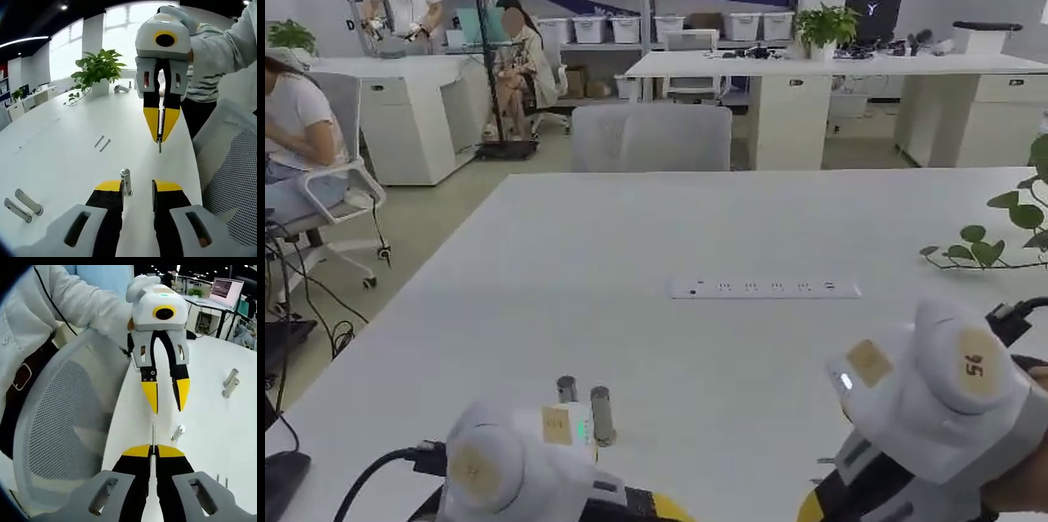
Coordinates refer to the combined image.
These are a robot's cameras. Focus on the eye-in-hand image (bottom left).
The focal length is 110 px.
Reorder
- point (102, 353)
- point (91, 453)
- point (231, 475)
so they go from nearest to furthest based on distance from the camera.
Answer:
point (231, 475)
point (91, 453)
point (102, 353)

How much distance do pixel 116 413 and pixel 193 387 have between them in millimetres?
208

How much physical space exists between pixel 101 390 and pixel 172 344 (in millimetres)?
218

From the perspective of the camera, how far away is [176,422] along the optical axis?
0.722ft

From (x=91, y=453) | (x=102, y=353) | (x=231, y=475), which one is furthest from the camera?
(x=102, y=353)

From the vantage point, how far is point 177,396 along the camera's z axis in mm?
152

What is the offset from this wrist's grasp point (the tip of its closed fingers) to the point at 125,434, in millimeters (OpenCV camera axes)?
(-35, 20, 106)

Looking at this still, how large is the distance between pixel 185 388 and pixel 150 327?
10.4cm

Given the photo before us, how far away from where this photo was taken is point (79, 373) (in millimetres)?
248

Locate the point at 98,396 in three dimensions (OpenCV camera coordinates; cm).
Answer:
(-8.1, 0.9, 29.6)

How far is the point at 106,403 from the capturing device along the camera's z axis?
317mm

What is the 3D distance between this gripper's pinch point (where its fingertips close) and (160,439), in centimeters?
9.6

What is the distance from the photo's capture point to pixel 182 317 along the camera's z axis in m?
0.112

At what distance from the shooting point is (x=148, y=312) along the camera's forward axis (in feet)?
0.364

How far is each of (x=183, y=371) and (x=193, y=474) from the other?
138 mm

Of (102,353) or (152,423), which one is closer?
(152,423)

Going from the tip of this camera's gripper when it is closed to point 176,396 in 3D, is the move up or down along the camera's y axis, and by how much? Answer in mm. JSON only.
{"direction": "up", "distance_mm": 61}

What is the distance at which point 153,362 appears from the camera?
162 mm

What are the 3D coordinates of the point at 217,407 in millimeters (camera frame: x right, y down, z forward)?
(218, 34, 215)

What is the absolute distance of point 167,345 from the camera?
161 millimetres

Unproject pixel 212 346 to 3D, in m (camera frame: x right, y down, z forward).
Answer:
(0.352, -0.211, 0.362)

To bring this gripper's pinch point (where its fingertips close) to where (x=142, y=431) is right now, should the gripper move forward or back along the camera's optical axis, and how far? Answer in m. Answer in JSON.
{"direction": "forward", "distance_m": 0.102}

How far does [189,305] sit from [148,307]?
1.830 m

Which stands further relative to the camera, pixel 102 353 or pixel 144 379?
pixel 102 353

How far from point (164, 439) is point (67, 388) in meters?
0.230

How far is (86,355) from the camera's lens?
10.29 inches
